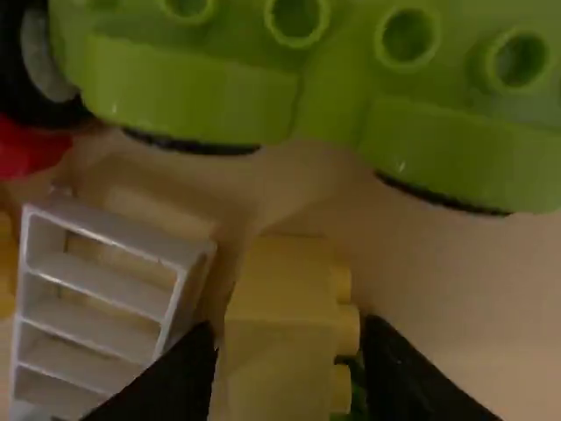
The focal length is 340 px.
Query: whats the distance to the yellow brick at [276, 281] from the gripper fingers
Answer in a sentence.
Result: The yellow brick at [276, 281] lies roughly 3.4 cm from the fingertips.
